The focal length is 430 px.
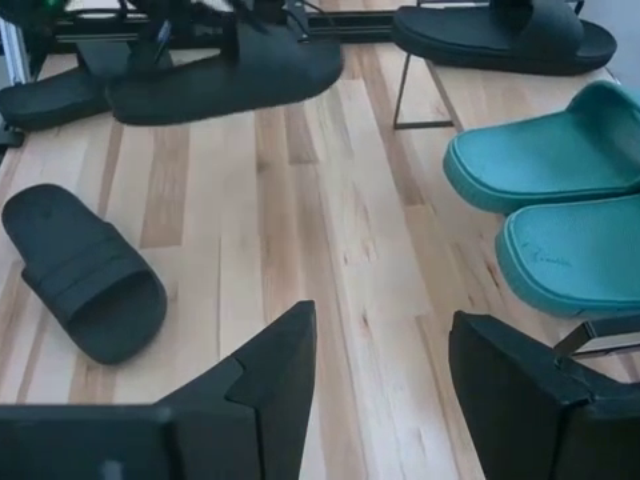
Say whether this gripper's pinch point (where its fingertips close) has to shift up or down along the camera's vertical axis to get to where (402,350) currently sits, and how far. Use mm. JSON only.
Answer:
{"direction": "down", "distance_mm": 90}

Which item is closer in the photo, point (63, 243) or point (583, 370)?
point (583, 370)

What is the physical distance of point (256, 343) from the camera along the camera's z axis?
0.264 feet

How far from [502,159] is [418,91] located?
385mm

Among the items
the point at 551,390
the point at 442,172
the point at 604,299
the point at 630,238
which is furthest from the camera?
the point at 442,172

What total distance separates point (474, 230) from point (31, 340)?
484 millimetres

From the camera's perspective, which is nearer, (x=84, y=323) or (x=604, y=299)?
(x=604, y=299)

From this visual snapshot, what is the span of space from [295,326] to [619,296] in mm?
260

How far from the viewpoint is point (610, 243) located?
285mm

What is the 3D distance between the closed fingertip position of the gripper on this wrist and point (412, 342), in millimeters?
340

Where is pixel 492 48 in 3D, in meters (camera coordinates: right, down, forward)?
(0.176, -0.195, 0.432)

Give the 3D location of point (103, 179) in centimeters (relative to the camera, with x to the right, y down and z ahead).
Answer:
(-27.1, -7.6, 55.4)

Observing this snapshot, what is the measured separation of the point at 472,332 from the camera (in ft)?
0.283

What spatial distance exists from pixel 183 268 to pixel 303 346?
1.378 feet

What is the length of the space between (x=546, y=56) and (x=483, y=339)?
45.4cm

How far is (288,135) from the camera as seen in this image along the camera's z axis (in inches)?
23.99

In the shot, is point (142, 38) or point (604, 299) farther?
point (142, 38)

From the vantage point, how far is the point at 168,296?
17.98 inches

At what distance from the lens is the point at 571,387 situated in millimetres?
62

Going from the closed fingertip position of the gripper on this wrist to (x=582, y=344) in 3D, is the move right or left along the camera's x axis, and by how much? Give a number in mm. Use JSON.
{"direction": "right", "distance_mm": 143}

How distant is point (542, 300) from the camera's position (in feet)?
0.875

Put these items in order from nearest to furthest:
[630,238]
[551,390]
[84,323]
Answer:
1. [551,390]
2. [630,238]
3. [84,323]

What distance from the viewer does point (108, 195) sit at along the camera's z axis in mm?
537

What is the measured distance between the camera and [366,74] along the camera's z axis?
0.702 metres

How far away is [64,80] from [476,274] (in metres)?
0.611

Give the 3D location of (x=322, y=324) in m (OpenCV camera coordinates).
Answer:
(0.002, 0.086, 0.439)

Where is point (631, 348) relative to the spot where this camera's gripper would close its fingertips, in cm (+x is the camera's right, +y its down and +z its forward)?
(18.4, 5.1, 15.7)
